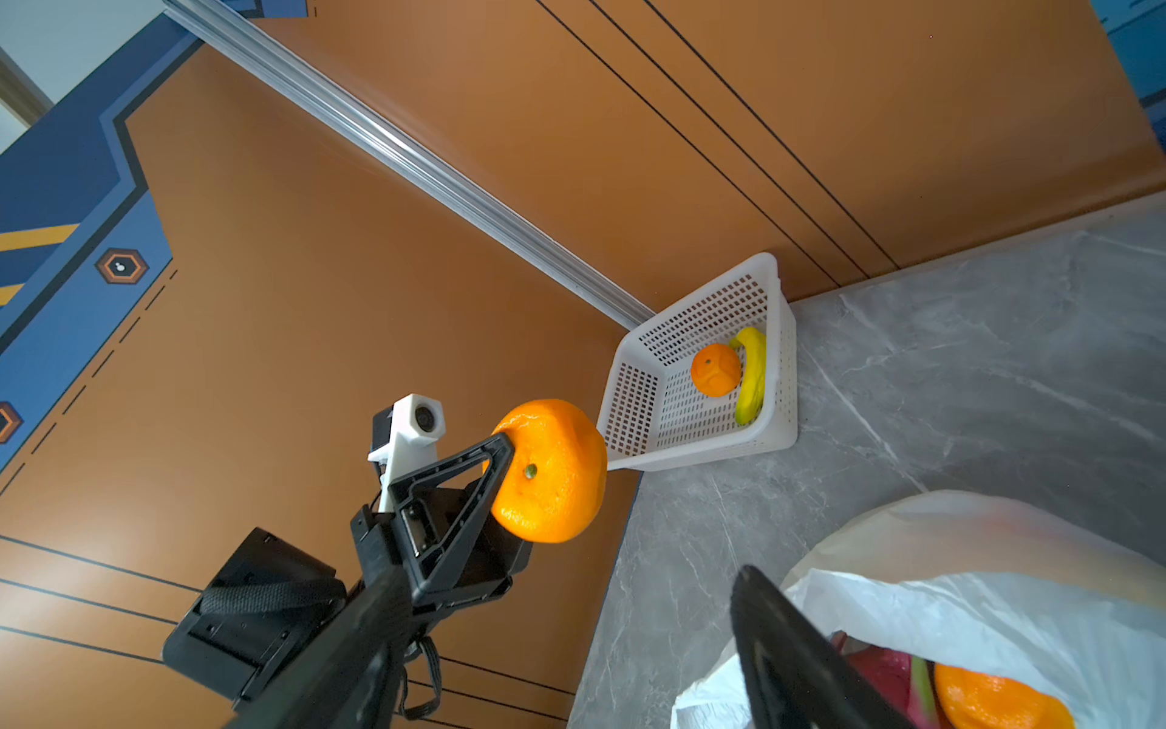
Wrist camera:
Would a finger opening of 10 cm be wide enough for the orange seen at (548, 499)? yes
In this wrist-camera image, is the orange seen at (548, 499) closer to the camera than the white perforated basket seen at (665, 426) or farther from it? closer
